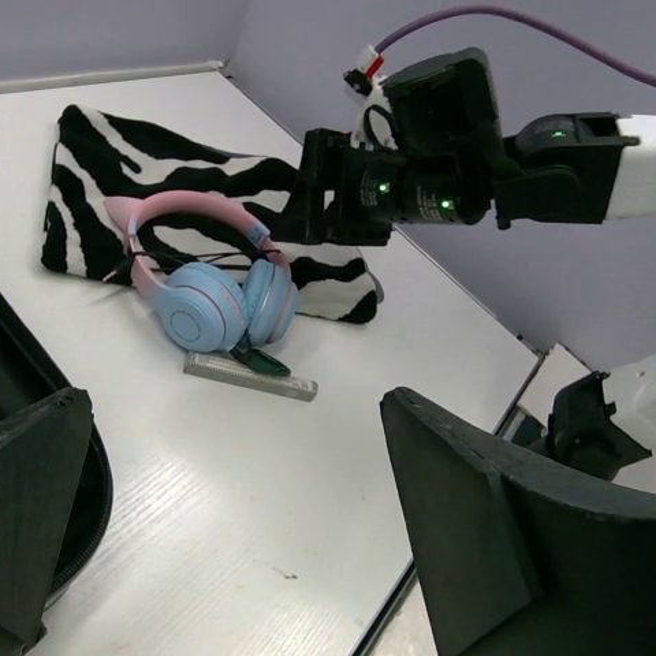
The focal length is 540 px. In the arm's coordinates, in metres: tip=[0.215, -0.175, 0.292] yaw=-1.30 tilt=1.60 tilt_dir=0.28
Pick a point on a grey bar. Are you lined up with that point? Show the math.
Grey bar: at (249, 377)
Going straight down, the gripper lands at: (86, 627)
Error right in the image ≈ 0.109 m
Error up in the image ≈ 0.225 m
Image right, in the arm's axes = (cos(yaw), sin(yaw)) = (cos(-1.30), sin(-1.30)) = (0.267, -0.964)
Image up, in the arm's axes = (-sin(yaw), cos(yaw)) = (0.964, 0.267)
Move = error right × image right + error up × image up = 0.109 × (0.267, -0.964) + 0.225 × (0.964, 0.267) = (0.246, -0.045) m
New position = tip + move = (0.215, -0.175) + (0.246, -0.045) = (0.461, -0.220) m
Length of the move = √(0.246² + (-0.045)²) = 0.250 m
Lined up (within 0.02 m)? 0.250 ≥ 0.02, so no
